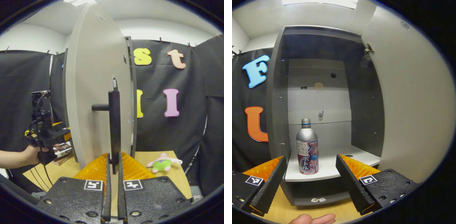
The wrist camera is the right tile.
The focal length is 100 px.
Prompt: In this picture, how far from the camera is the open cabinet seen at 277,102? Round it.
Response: It's 21 cm away.

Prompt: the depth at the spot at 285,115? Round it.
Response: The depth is 34 cm.

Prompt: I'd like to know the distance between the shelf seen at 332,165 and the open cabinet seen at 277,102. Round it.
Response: 30 cm or so.

